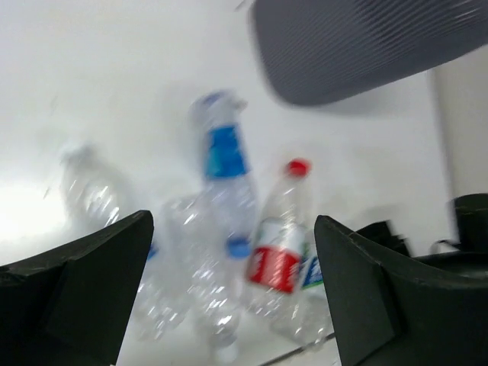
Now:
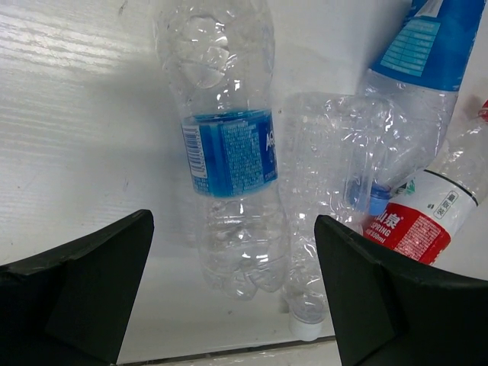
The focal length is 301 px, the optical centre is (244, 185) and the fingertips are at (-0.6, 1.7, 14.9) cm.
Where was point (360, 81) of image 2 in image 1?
[204, 182]
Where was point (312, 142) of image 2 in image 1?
[185, 228]
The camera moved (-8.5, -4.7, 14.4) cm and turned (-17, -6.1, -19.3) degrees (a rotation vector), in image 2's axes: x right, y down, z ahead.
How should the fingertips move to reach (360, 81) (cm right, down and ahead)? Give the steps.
In image 1: (204, 182)
Lens distortion: small
With the camera's turn undone = (204, 182) rotated by (17, 6.1, 19.3) degrees = (254, 83)
Disparity in x = 254 - 360 = -106 px
Pixels from centre = 254 - 244 = 10 px
Depth = (focal length * move right - pixels from centre * move ahead) / disparity = (301 * (-8.5) - 10 * 14.4) / (-106) = (-2558.5 - 144) / (-106) = -2702.5 / (-106) = 25.5 cm
Right of the camera ~ 10.0 cm
Down from the camera ~ -9.0 cm
From the fingertips = (right, down, depth) - fingertips = (10.0, -9.0, 25.5) - (-0.6, 1.7, 14.9) = (10.6, -10.7, 10.6) cm
Would the fingertips close on that exact spot? no
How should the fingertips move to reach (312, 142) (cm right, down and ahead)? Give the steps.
In image 1: (185, 228)
Lens distortion: small
With the camera's turn undone = (185, 228) rotated by (17, 6.1, 19.3) degrees = (221, 123)
Disparity in x = 221 - 312 = -91 px
Pixels from centre = 221 - 244 = -23 px
Depth = (focal length * move right - pixels from centre * move ahead) / disparity = (301 * (-8.5) - (-23) * 14.4) / (-91) = (-2558.5 - (-331.2)) / (-91) = -2227.3 / (-91) = 24.5 cm
Right of the camera = (x - centre x) * depth / focal length = (312 - 244) * 24.5 / 301 = 5.5 cm
Down from the camera = (y - centre y) * depth / focal length = (142 - 185) * 24.5 / 301 = -3.5 cm
From the fingertips = (right, down, depth) - fingertips = (5.5, -3.5, 24.5) - (-0.6, 1.7, 14.9) = (6.1, -5.2, 9.6) cm
Would the fingertips close on that exact spot? no
